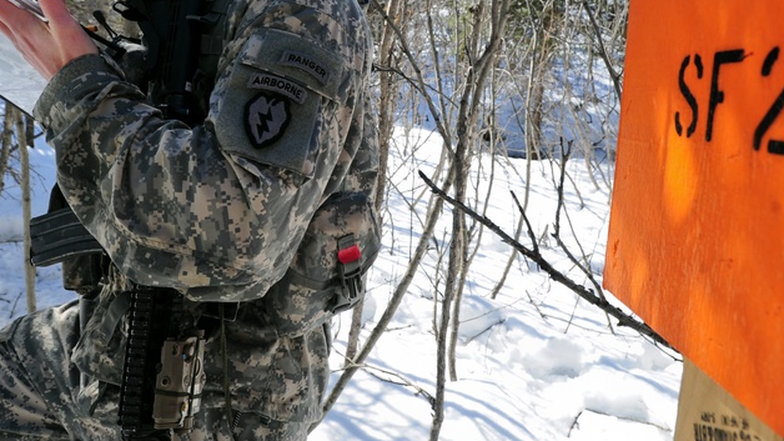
Is the acu camouflage jacket or is the fallen branch seen at 549,266 the farther one from the camera? Reply in plain English. The more distant is the fallen branch.
Is the tactical vest less than 800 millimetres away from where the picture was taken? No
Please report the distance between the lens and point 252,391. Answer in millimetres. Reply in plain English. Somewhere near 1190 millimetres.
Find out if point 162,3 is farther than 2000 millimetres from the camera No
